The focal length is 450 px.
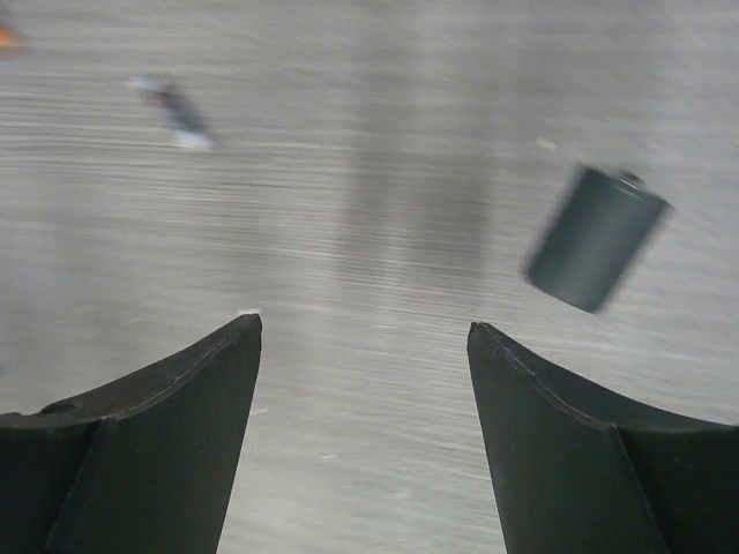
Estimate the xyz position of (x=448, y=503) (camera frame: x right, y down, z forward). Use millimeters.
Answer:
(44, 129, 255)

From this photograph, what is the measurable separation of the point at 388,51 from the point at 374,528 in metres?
0.26

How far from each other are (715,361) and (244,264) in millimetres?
233

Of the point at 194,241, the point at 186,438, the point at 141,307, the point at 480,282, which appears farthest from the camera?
the point at 141,307

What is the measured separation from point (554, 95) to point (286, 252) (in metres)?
0.15

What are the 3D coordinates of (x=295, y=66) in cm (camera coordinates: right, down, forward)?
(-3.6, -10.0, 21.4)

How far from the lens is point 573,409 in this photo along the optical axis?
0.08 metres

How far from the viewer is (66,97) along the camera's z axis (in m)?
0.25

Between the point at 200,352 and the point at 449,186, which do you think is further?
the point at 449,186

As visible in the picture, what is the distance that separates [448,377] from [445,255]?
0.07m

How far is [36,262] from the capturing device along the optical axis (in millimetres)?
284

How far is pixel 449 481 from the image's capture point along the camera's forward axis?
0.824ft

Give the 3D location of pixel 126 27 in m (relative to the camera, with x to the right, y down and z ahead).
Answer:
(-0.125, -0.128, 0.229)

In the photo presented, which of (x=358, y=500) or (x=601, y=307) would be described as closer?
(x=601, y=307)

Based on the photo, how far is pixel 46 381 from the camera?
309mm

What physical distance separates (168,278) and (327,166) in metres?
0.12

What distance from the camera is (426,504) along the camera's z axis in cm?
25.8

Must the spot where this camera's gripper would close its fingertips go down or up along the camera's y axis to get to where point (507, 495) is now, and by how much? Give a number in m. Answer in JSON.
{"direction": "down", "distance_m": 0.035}

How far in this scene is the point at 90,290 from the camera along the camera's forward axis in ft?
0.91

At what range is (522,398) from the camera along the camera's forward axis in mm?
98

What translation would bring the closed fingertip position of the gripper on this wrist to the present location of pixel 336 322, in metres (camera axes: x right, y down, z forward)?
(-0.016, 0.007, 0.093)

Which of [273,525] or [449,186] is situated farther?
[273,525]

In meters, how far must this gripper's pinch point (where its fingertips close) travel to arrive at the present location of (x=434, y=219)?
0.09

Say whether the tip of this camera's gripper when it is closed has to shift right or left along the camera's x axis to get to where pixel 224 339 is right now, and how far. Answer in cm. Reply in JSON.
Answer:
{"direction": "left", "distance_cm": 3.6}

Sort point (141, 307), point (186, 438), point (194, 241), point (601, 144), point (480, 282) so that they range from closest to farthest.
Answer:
point (186, 438) < point (601, 144) < point (480, 282) < point (194, 241) < point (141, 307)

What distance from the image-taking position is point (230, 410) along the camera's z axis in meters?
0.12

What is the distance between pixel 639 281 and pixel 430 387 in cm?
11.2
